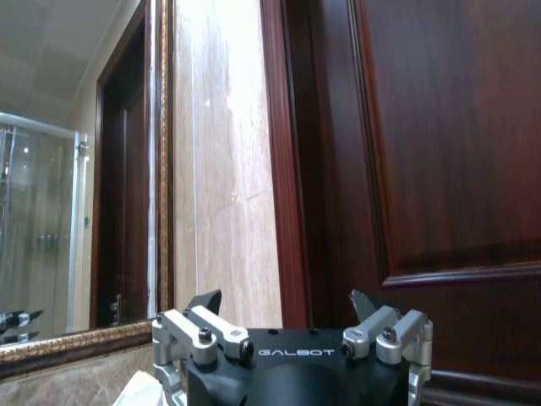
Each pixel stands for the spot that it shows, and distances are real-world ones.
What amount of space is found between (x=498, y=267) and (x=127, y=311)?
5.196 feet

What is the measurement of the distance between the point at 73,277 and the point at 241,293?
1673 millimetres

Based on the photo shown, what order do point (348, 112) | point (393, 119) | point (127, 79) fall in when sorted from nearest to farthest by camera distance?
1. point (393, 119)
2. point (348, 112)
3. point (127, 79)

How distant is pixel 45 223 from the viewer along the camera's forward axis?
186.6cm

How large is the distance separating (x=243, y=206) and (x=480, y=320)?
0.54m

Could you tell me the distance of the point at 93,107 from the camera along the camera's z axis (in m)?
1.78

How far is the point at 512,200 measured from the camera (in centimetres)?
43.8

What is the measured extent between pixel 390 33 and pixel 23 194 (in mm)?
2269

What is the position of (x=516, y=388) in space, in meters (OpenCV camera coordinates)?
(0.372, 0.210, 0.416)

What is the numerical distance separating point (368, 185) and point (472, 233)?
204 millimetres

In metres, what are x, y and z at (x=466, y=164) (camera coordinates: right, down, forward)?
(0.343, -0.056, 0.485)

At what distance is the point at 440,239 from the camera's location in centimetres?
50.3

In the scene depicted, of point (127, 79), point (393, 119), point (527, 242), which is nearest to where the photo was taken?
point (527, 242)

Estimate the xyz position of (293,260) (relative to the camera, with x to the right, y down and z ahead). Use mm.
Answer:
(42, 89, 595)

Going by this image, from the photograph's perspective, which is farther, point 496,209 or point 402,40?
point 402,40

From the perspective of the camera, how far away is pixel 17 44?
167.5cm

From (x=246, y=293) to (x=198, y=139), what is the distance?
0.45 meters

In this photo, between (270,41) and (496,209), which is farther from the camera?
(270,41)

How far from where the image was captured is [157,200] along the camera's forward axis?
79.5 centimetres

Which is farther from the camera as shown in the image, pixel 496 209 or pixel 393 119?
pixel 393 119

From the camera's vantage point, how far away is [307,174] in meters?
0.64

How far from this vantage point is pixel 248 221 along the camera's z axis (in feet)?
2.39

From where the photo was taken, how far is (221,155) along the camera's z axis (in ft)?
2.74
